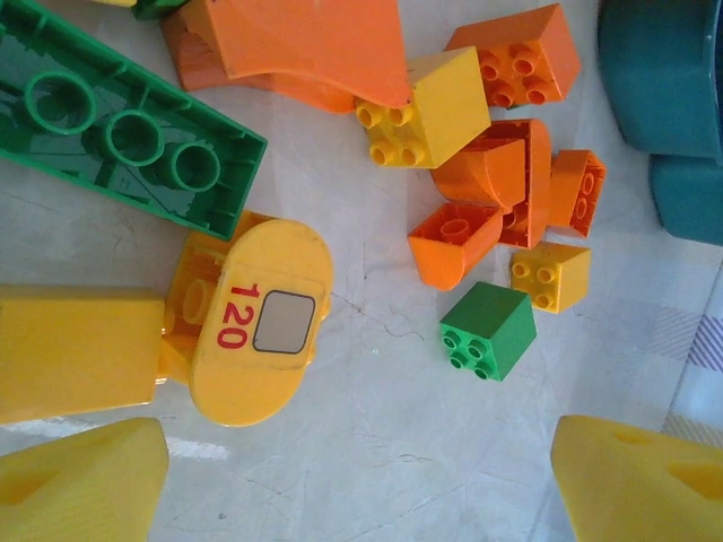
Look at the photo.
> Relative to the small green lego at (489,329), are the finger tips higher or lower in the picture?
lower
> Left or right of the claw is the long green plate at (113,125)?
left
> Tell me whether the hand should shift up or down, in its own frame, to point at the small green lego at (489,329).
down
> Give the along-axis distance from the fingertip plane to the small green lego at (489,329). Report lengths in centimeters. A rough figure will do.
12 cm
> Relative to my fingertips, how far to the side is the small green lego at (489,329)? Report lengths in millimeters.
66 mm to the right
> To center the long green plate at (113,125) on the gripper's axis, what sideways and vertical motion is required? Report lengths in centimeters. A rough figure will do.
6 cm to the left; 6 cm up
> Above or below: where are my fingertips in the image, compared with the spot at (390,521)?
above
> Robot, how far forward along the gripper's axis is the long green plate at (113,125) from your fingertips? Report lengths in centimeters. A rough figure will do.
5 cm
